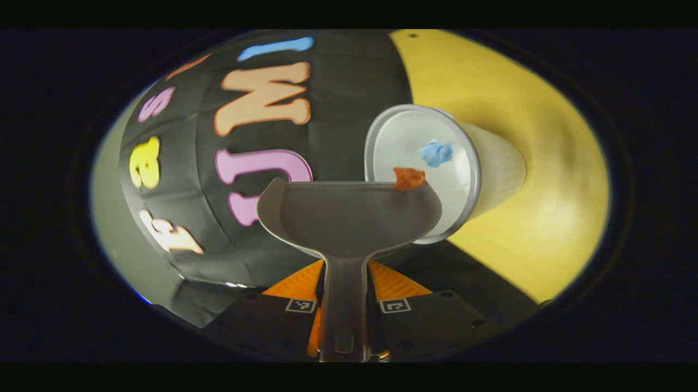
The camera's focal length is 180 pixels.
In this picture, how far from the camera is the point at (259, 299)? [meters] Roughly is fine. 0.07 meters
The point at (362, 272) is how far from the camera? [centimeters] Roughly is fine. 10 centimeters
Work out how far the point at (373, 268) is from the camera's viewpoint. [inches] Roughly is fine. 5 inches
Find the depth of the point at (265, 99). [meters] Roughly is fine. 0.40 meters
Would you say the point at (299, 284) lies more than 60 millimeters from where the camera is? yes
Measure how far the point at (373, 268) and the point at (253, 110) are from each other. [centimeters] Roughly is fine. 54 centimeters
